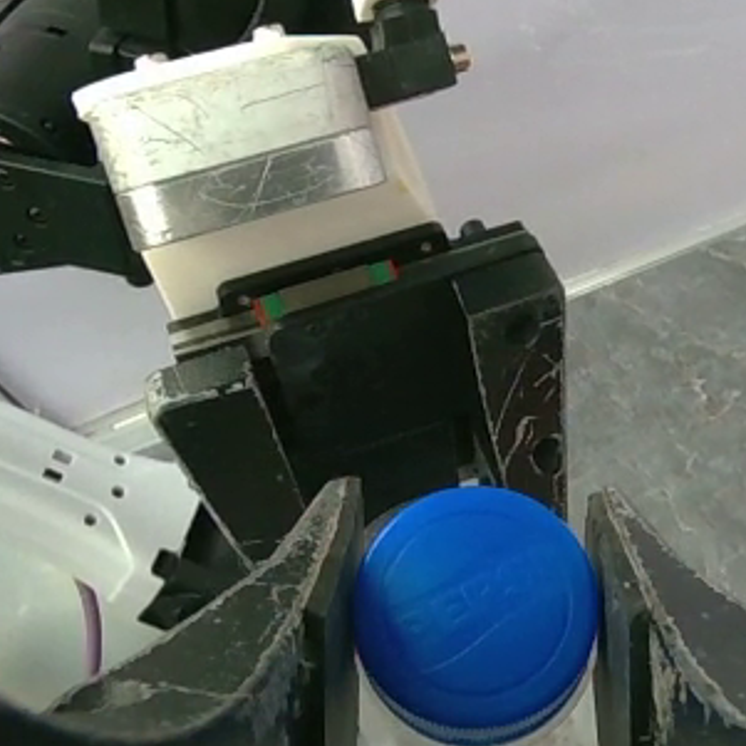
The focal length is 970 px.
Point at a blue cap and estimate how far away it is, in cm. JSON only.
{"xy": [479, 586], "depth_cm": 11.9}
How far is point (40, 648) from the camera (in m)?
0.674
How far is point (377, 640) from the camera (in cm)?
11.7
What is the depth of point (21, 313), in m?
0.748
